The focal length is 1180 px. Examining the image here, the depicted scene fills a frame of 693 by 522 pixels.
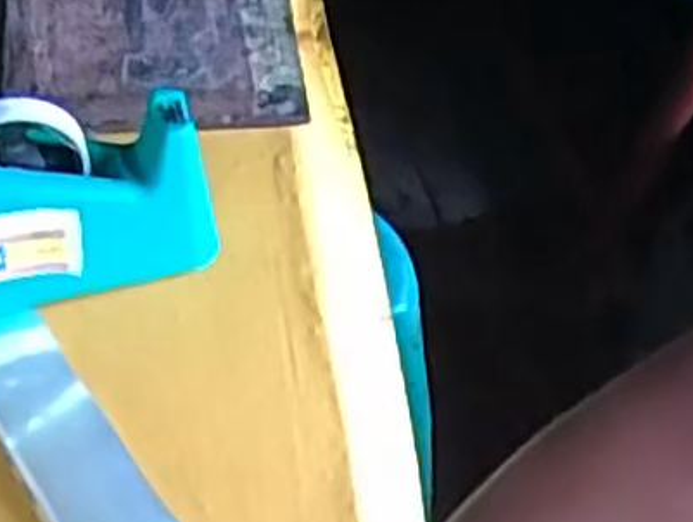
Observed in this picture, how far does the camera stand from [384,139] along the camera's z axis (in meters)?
1.90

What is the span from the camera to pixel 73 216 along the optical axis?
68.2 cm

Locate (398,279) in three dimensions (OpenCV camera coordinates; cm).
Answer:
(4.9, 1.7, 112.3)

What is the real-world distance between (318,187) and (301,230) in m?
0.10

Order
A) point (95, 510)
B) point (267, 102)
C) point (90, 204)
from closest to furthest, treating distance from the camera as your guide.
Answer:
1. point (95, 510)
2. point (90, 204)
3. point (267, 102)

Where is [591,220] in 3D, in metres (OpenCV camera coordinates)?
(0.382, -0.063, 1.831)

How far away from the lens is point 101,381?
2.218 ft

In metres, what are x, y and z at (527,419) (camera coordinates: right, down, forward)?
(0.284, 0.247, 1.853)

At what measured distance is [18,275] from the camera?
694 mm

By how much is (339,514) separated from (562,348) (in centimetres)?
126.8

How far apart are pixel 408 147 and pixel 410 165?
2.8 centimetres

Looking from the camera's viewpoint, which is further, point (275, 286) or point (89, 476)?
point (275, 286)

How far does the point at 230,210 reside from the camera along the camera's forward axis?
786 mm

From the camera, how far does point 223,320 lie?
72.9 cm

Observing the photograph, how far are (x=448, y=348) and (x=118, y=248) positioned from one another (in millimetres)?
1189

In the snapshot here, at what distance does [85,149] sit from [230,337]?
5.62 inches

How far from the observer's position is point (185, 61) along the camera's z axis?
84.8 centimetres

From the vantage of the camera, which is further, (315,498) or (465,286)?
(465,286)

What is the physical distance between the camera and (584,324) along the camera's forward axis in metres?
1.85

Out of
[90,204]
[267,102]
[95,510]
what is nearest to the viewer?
[95,510]

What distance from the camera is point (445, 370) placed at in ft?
6.09

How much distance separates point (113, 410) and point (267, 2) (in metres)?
0.41

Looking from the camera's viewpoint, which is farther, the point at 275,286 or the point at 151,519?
the point at 275,286
